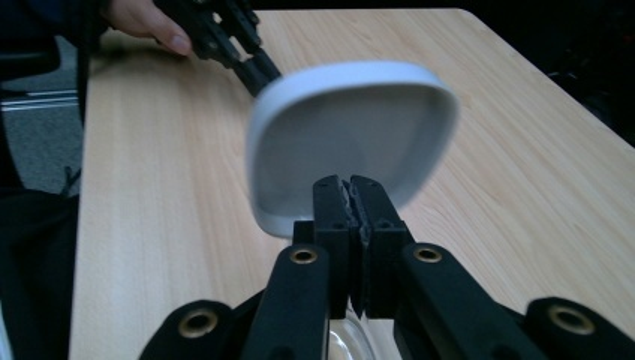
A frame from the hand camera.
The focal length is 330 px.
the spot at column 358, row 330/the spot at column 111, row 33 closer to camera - the spot at column 358, row 330
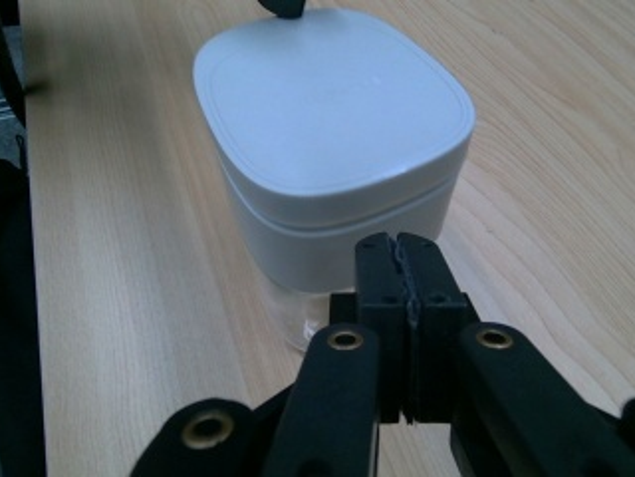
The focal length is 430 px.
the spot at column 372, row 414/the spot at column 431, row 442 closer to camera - the spot at column 372, row 414
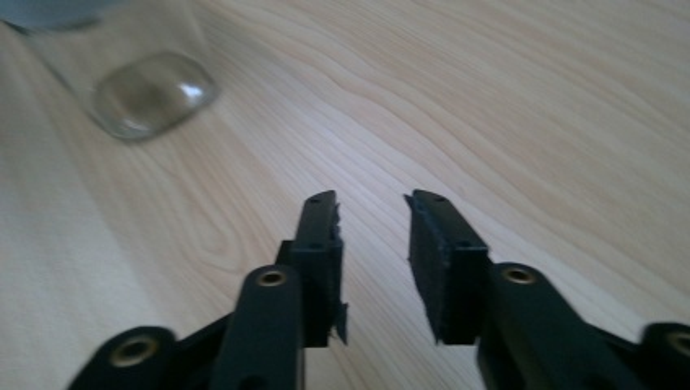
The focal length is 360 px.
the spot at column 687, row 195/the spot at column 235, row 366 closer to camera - the spot at column 235, row 366
